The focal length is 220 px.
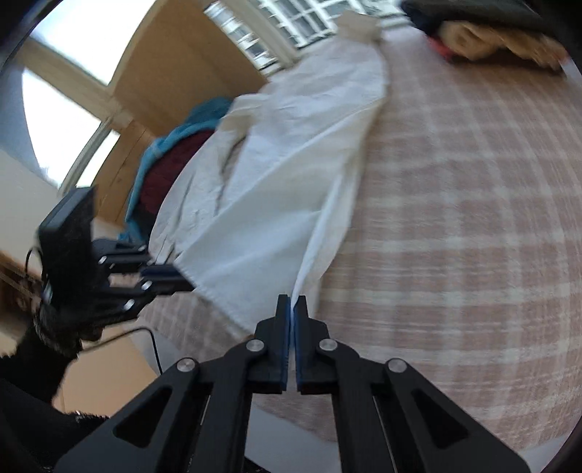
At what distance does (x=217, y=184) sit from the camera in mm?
326

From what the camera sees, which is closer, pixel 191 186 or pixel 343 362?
pixel 343 362

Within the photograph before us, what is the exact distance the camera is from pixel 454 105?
0.149 meters

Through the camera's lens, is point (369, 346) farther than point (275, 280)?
No

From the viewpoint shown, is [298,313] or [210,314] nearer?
[298,313]

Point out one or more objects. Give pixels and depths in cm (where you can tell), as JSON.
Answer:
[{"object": "checked cloth", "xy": [454, 218], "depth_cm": 12.7}, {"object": "white shirt", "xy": [283, 174]}]

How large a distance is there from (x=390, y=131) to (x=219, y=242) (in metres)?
0.197

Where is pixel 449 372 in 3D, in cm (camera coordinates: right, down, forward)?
(9.3, 7.7, 9.0)

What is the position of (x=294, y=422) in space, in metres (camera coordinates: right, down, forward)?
(0.002, 0.140, 0.132)

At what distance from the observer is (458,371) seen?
87mm

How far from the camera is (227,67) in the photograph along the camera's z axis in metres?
0.397

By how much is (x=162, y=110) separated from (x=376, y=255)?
2.366 ft

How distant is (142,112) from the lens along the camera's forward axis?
0.529m

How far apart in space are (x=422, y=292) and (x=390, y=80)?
26.6 cm

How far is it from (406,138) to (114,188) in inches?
36.05

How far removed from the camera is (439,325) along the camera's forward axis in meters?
0.108

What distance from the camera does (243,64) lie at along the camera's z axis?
38.9 centimetres

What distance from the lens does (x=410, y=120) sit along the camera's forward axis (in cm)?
17.7
